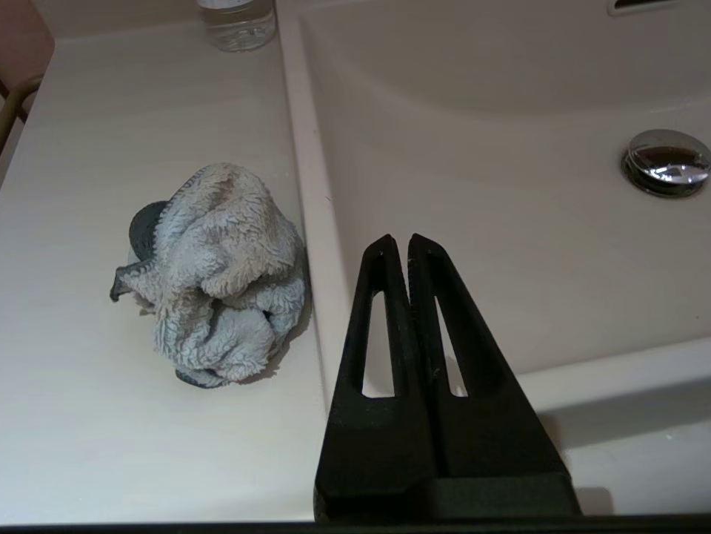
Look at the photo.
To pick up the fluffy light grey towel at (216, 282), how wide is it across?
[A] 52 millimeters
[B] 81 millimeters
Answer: B
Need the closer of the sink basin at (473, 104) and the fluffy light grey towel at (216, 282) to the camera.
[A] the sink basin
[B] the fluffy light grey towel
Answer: B
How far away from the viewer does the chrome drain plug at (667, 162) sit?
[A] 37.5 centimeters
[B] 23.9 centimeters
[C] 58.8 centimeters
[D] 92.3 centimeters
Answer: A
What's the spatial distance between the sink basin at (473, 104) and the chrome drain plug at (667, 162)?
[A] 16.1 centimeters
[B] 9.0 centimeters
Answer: A
